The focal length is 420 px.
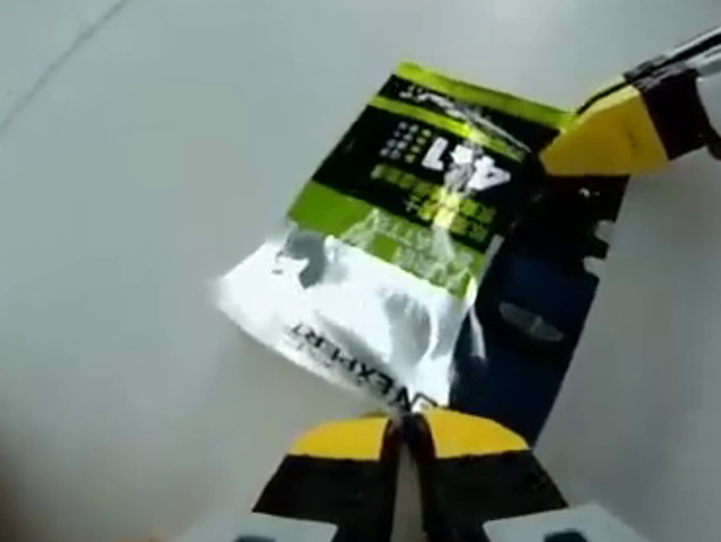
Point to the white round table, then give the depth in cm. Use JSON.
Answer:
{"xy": [143, 36], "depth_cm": 20.3}

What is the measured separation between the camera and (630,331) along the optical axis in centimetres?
13.2

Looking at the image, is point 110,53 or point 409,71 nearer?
point 409,71

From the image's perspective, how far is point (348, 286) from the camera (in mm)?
145

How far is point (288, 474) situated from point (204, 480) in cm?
7.0

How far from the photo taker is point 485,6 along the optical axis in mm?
194

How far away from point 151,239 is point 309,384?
88 millimetres

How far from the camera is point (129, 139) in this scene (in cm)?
17.5

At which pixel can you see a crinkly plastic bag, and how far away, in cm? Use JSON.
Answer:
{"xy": [397, 231], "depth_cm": 14.9}

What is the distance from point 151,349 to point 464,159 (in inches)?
5.62

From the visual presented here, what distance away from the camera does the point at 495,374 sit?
13.0cm

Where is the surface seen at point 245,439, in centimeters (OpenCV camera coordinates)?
(-4.0, 5.8, 13.0)

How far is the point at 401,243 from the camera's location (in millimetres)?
147

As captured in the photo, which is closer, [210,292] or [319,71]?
[210,292]

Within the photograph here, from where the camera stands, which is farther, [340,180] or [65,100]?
[65,100]

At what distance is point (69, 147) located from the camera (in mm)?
177

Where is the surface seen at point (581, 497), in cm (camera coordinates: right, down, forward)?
(7.4, 8.3, 11.5)

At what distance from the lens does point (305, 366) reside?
0.452 ft

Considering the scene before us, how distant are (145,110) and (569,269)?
209 millimetres
